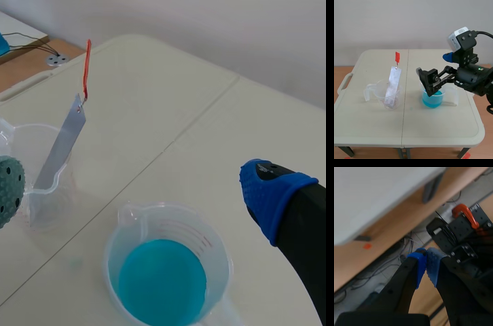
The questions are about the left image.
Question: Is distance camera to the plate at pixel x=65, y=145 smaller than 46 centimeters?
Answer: yes

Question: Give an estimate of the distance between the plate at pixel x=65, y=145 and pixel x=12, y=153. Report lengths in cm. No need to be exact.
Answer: 8 centimeters

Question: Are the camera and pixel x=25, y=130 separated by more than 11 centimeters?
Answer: yes

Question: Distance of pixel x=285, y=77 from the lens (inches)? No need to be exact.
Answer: 23 inches

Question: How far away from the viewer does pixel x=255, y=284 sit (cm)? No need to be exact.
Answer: 26 centimeters

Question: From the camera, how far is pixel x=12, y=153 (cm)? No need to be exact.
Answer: 27 centimeters

